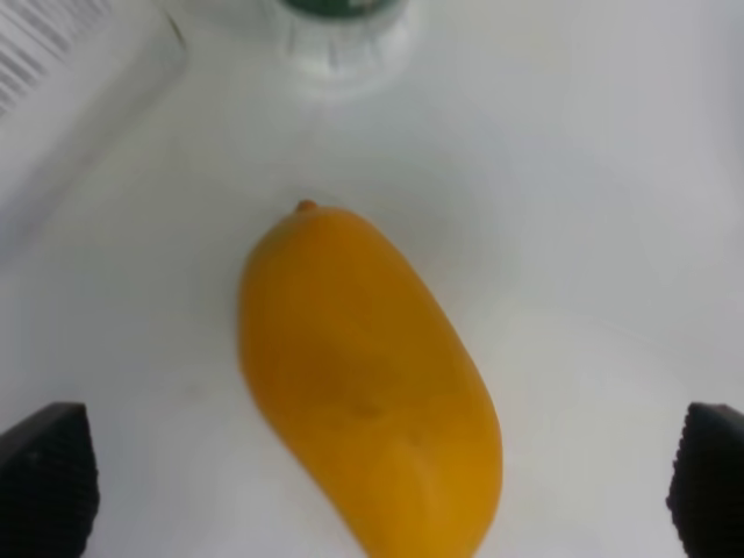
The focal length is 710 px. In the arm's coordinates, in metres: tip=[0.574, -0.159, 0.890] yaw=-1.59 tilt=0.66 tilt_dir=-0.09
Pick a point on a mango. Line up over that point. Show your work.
Mango: at (369, 379)
Where the gripper would land: (356, 463)
Offset right in the picture ≈ 0.003 m
Offset up in the picture ≈ 0.023 m
Picture right, in the arm's axes = (cos(yaw), sin(yaw)) = (cos(-1.59), sin(-1.59)) = (-0.019, -1.000)
Picture up, in the arm's axes = (-sin(yaw), cos(yaw)) = (1.000, -0.019)
Move = offset right * picture right + offset up * picture up = 0.003 * (-0.019, -1.000) + 0.023 * (1.000, -0.019) = (0.023, -0.003) m
New position = tip + move = (0.574, -0.159) + (0.023, -0.003) = (0.597, -0.162) m
Length of the move = sqrt(0.023^2 + (-0.003)^2) = 0.023 m
Lined up before the move (within 0.02 m)? 0.023 >= 0.02, so no
